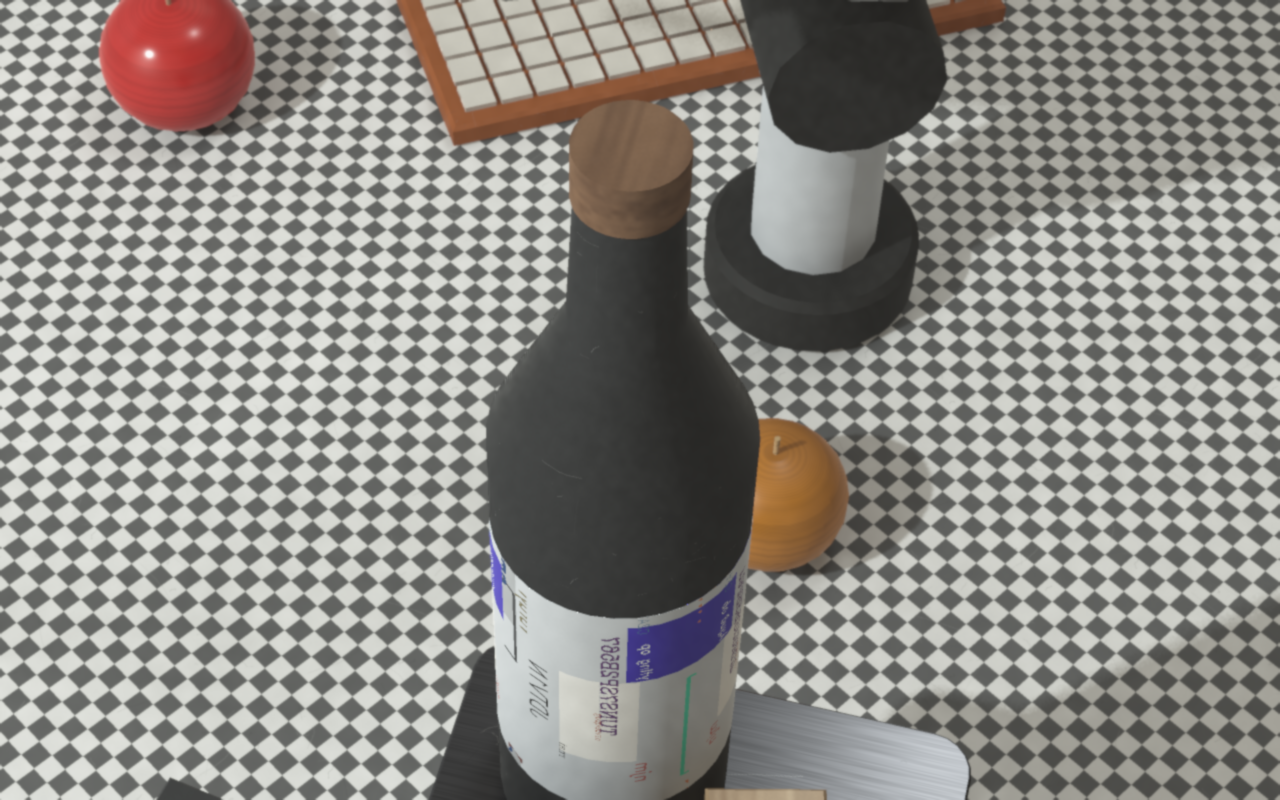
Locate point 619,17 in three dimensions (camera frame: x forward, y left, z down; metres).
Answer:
(1.294, 0.011, -0.198)

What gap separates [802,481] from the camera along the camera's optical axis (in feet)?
3.48

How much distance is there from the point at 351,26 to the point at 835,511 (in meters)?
0.41

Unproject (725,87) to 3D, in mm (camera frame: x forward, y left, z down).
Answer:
(1284, -44, -161)

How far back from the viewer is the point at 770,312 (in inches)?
45.62

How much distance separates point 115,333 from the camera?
1.18 meters

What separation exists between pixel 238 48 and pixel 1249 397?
51.4cm

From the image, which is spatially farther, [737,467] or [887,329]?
[887,329]

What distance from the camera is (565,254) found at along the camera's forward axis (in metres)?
1.21

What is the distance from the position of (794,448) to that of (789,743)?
0.24 metres

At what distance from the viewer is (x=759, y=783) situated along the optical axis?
2.735 feet

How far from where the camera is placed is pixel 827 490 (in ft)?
3.50

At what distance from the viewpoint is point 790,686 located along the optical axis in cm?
106.7

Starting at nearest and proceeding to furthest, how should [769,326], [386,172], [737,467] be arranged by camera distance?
[737,467] < [769,326] < [386,172]

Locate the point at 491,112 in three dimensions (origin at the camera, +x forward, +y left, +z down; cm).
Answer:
(125.0, 7.4, -14.4)

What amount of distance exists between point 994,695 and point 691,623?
0.39m

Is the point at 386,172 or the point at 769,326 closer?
the point at 769,326

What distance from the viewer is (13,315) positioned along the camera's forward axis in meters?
1.18

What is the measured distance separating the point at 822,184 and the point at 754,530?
0.16 meters

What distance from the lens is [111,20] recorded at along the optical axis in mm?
1221

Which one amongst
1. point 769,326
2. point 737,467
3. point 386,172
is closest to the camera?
point 737,467

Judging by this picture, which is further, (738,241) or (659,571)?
(738,241)

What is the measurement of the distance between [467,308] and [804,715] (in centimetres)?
39.8
